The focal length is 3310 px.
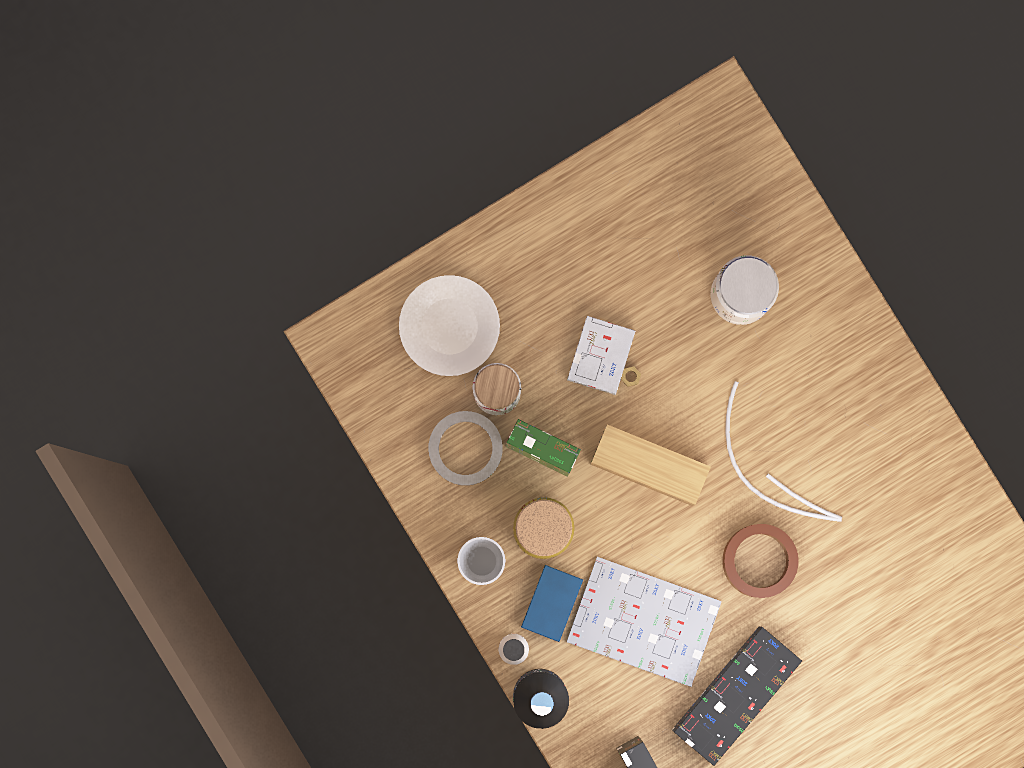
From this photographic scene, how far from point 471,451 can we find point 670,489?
0.29 m

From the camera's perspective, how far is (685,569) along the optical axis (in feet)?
15.36

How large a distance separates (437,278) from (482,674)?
0.90m

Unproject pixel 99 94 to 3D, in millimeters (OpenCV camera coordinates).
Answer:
(-671, -471, 5384)

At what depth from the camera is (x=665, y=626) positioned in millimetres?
4666

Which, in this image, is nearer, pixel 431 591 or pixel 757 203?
pixel 757 203

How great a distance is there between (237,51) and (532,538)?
1210 mm

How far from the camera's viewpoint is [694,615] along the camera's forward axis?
15.311ft

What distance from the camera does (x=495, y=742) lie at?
5.33m

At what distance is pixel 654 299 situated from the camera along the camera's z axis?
470.3 cm

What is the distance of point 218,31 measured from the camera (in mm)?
5391

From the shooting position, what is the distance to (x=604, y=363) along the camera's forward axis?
4.67 metres

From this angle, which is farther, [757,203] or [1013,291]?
[1013,291]

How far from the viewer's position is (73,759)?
5323 mm

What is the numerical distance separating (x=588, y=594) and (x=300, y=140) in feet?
3.58

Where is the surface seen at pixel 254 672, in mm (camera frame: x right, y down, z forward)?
(-414, 464, 5331)
